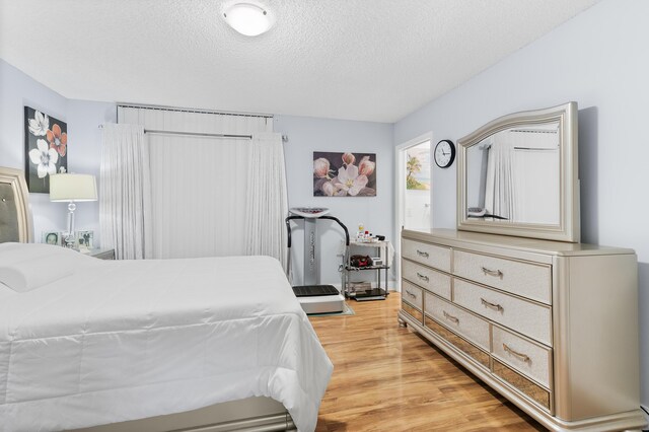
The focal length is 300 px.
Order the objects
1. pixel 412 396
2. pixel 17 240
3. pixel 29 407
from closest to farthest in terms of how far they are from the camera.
pixel 29 407 < pixel 412 396 < pixel 17 240

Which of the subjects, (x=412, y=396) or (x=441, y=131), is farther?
(x=441, y=131)

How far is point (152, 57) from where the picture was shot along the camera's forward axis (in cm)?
260

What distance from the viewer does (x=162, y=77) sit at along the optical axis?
3.00m

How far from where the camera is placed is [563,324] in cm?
152

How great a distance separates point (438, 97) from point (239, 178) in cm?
272

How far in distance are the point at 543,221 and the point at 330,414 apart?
192 cm

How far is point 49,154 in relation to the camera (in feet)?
10.7

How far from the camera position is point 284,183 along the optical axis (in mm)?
4164

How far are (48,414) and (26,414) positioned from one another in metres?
0.08

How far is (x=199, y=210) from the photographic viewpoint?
13.1 ft

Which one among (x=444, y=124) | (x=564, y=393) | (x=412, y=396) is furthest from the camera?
(x=444, y=124)

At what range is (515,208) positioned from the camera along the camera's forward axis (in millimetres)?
2344

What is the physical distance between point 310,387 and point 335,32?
2.37 m

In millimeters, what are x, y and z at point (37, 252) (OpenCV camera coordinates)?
(-1964, 246, 2057)

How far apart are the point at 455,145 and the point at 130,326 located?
3271mm

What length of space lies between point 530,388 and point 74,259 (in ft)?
10.4

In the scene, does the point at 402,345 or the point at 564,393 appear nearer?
the point at 564,393

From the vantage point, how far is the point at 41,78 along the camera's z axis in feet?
9.91

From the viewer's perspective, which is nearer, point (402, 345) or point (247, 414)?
point (247, 414)

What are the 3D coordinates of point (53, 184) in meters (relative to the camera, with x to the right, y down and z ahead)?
(-2.73, -0.32, 3.03)

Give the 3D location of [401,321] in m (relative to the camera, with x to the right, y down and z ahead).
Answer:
(0.81, 1.12, 3.19)

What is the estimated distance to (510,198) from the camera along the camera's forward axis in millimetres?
2412
